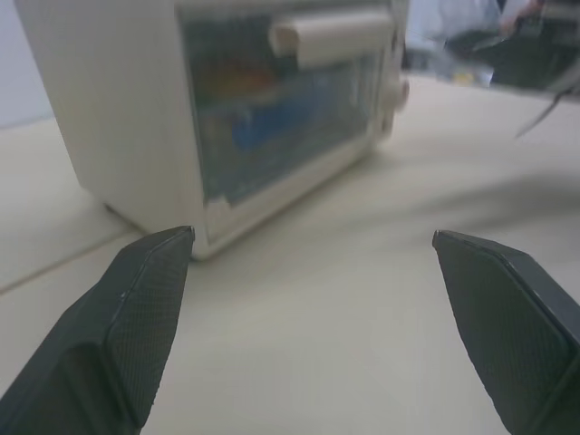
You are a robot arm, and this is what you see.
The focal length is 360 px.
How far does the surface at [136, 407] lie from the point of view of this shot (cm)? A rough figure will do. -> 7
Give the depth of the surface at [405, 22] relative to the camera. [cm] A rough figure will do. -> 34
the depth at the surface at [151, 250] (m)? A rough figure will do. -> 0.07
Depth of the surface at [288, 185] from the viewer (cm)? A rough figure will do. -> 30
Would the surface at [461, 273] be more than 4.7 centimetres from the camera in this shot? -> Yes
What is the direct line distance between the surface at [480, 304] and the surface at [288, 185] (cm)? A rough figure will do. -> 23
